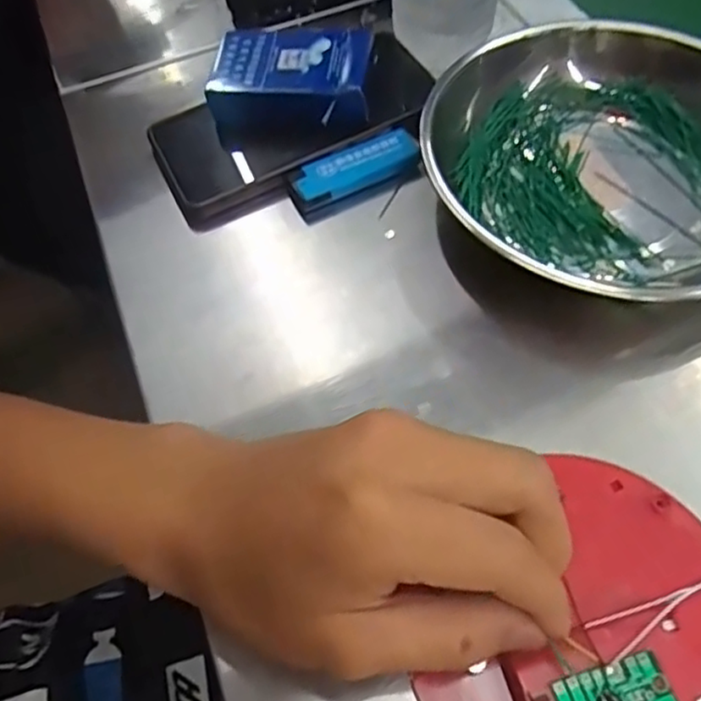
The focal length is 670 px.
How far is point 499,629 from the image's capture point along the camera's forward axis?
212 mm

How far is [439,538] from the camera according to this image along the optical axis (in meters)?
0.189

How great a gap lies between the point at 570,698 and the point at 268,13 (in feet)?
1.408

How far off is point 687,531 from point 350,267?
0.189 metres

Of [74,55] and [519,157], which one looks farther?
[74,55]

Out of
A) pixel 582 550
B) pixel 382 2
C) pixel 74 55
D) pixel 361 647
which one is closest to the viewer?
pixel 361 647

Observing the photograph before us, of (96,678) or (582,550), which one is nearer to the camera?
(582,550)

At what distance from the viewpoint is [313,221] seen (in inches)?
14.41

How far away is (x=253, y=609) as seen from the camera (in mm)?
212

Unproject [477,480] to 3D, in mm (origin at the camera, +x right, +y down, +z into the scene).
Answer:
(38, 39, 206)

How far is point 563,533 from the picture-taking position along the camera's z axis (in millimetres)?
217

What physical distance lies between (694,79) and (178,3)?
50.5 centimetres

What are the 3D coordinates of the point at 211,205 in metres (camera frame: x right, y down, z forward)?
(-0.075, -0.078, 0.355)

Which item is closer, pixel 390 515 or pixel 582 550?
pixel 390 515

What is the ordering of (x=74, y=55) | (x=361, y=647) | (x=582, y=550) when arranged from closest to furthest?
(x=361, y=647)
(x=582, y=550)
(x=74, y=55)

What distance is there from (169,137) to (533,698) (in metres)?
0.326

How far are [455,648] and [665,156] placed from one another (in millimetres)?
289

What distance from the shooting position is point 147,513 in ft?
0.729

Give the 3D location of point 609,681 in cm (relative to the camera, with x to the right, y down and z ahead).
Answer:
(8.3, 10.6, 22.4)

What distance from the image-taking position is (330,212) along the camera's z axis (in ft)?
1.204

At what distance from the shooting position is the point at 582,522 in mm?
266

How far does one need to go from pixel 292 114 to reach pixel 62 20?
0.391 meters

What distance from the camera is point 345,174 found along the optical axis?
0.357 metres
